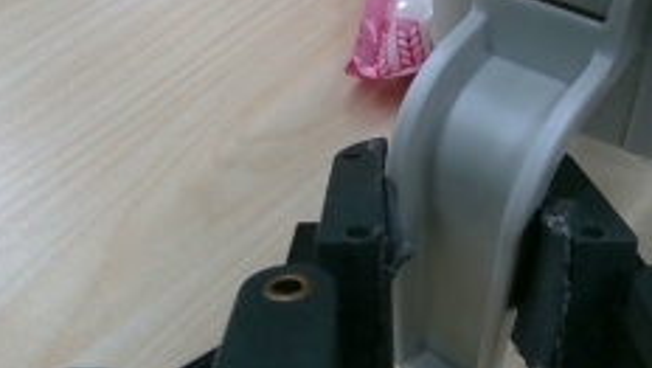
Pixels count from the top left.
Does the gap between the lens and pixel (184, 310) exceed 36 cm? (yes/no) no
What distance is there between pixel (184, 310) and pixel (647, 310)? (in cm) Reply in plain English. Close to 13.0 cm.
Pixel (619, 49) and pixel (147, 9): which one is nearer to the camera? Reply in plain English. It's pixel (619, 49).
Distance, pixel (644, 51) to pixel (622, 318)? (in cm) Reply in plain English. Around 3.5 cm.
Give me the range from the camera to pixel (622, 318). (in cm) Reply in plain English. Approximately 7.2 cm.
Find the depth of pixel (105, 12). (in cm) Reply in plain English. 27.1 cm from the camera.
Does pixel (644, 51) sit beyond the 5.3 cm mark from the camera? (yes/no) yes
